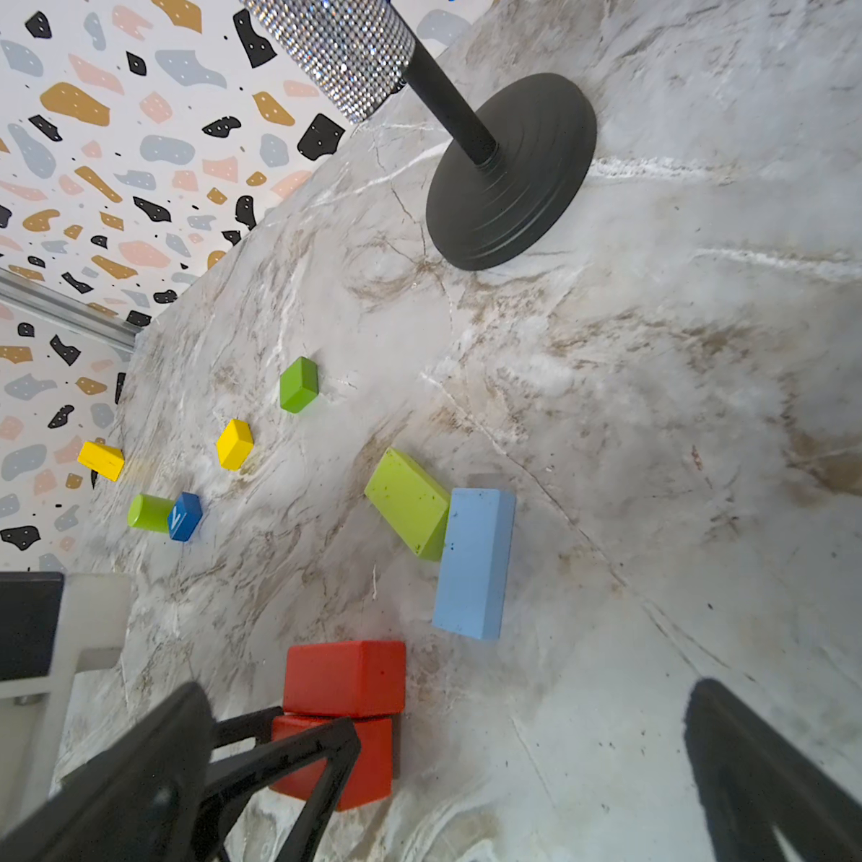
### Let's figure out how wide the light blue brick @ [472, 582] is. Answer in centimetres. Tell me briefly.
About 3.1 centimetres across.

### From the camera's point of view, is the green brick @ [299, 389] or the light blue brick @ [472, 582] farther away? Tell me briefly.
My answer is the green brick.

